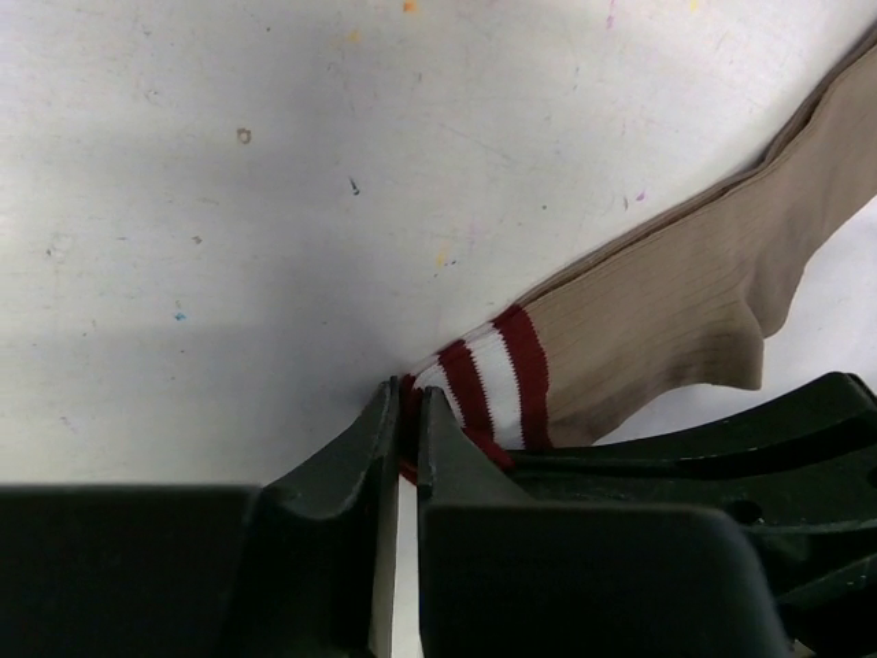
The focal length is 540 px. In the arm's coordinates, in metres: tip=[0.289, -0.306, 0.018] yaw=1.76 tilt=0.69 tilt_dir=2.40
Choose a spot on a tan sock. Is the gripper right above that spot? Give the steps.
Tan sock: pixel (672, 307)
Spot straight below the gripper: (403, 385)
Error right in the picture ≈ 0.115 m
Error up in the picture ≈ -0.002 m
Picture right, in the arm's axes = (cos(yaw), sin(yaw)) = (cos(1.76), sin(1.76)) = (-0.188, 0.982)
Picture up, in the arm's axes = (-sin(yaw), cos(yaw)) = (-0.982, -0.188)
Move = error right × picture right + error up × picture up = 0.115 × (-0.188, 0.982) + (-0.002) × (-0.982, -0.188) = (-0.020, 0.113) m
Target = tip + move = (0.289, -0.306) + (-0.020, 0.113) = (0.269, -0.193) m
Distance to move = √((-0.020)² + 0.113²) = 0.115 m
Lined up (within 0.02 m)? 0.115 ≥ 0.02, so no
